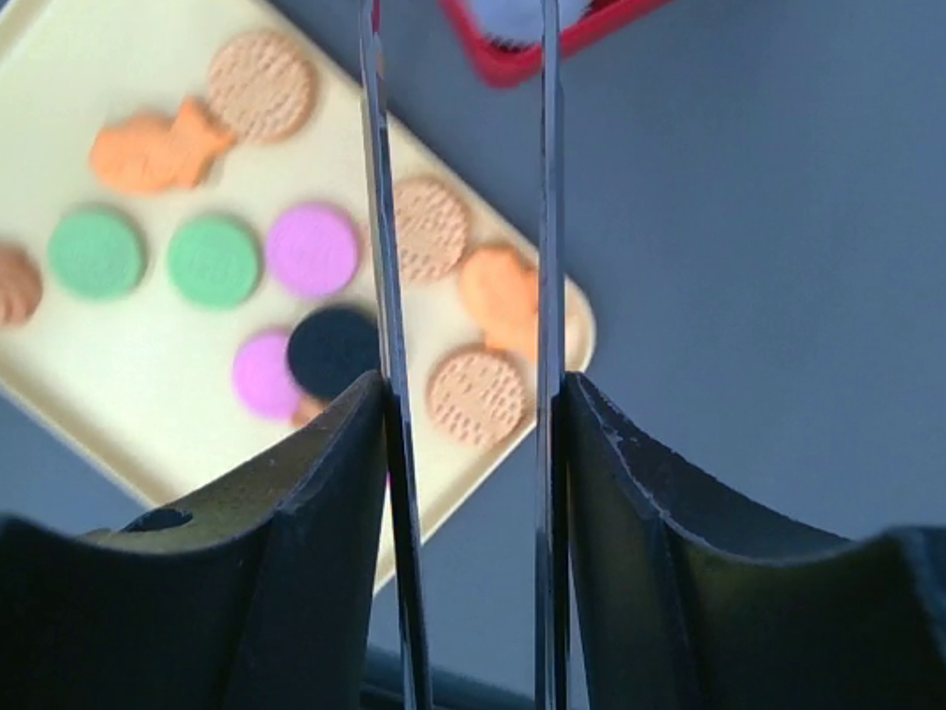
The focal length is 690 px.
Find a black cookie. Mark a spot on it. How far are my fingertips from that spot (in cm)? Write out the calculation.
Where the fingertips would meet: pixel (474, 386), depth ≈ 14.9 cm
Black cookie: pixel (334, 347), depth ≈ 32.0 cm
Forward = object depth - fingertip depth = 32.0 - 14.9 = 17.1 cm
Right of the fingertips ≈ -6.9 cm
Down from the fingertips ≈ 0.5 cm
Total distance = √(forward² + right² + down²) = √(17.1² + (-6.9)² + 0.5²) = 18.4 cm
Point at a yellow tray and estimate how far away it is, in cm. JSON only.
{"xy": [113, 29], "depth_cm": 31.6}
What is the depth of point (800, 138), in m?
0.332
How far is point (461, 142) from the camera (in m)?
0.329
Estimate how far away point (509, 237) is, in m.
0.325
